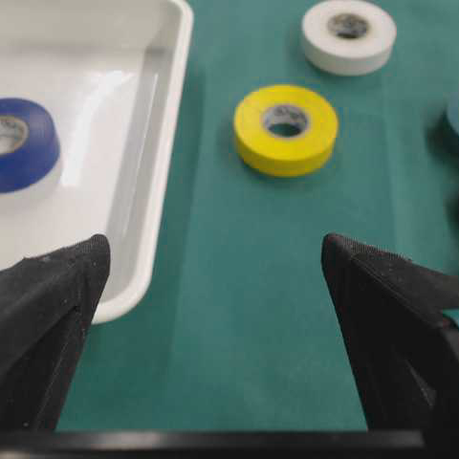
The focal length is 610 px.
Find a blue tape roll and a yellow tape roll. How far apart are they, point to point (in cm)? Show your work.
Blue tape roll: pixel (4, 147), depth ≈ 43.8 cm
Yellow tape roll: pixel (286, 124), depth ≈ 46.3 cm
Offset across the image ≈ 20.7 cm
Depth offset = 46.3 − 43.8 = 2.5 cm
Straight-line distance = √(offset across the image² + depth offset²) = √(20.7² + 2.5²) = 20.9 cm
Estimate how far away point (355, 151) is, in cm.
44.9
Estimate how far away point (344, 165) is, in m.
0.441
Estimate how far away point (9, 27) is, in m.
0.510
